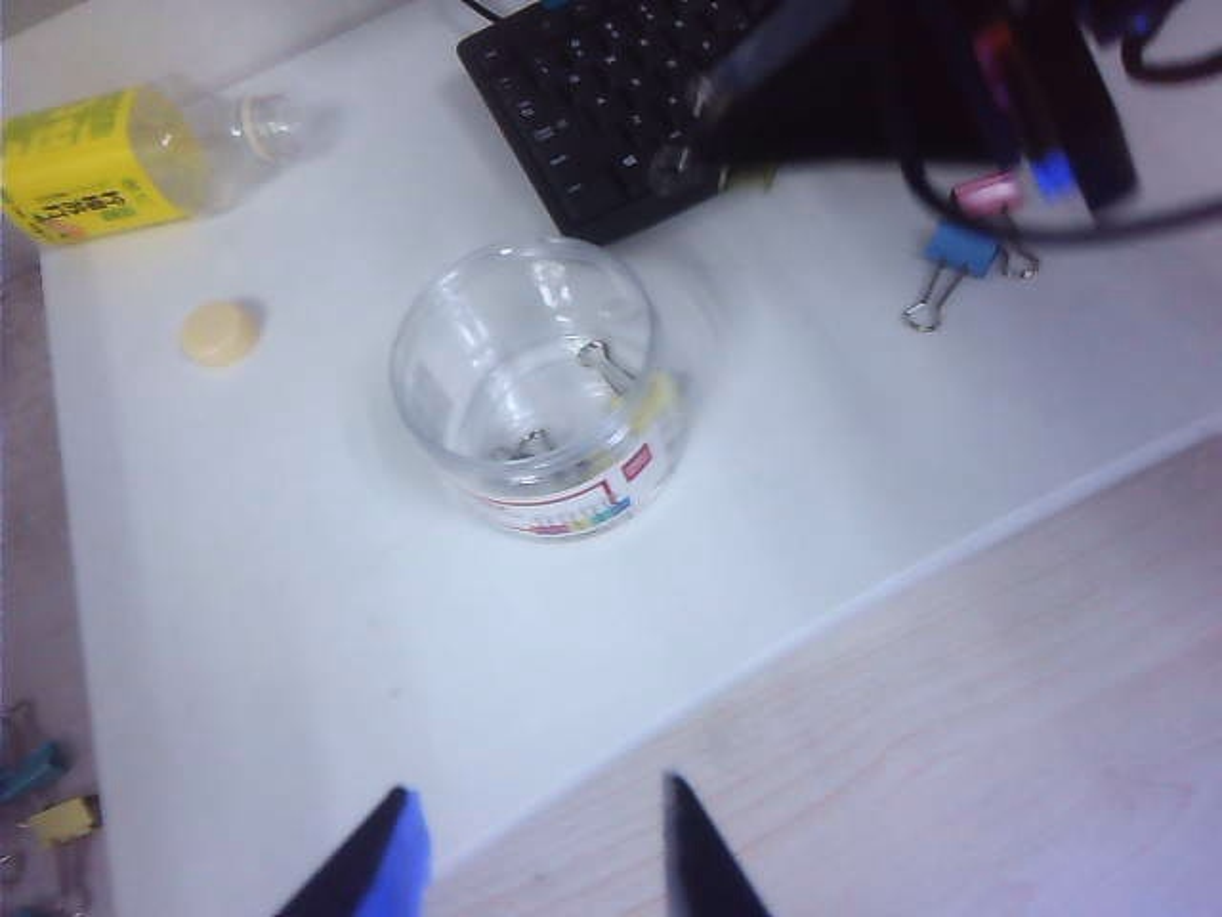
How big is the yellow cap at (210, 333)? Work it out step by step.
Physical size: about 3.5 cm
Opposite edges: (182, 333), (258, 333)
Apparent size = 258 - 182 = 76 px
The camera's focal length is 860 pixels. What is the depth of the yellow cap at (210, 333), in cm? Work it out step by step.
Distance = focal length * physical size / apparent size = 860 * 3.5 / 76 = 39.6 cm
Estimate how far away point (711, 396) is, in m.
0.361
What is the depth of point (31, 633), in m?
0.443
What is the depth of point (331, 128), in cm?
48.9
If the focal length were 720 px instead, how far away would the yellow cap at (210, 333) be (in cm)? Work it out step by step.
Distance = focal length * physical size / apparent size = 720 * 3.5 / 76 = 33.2 cm
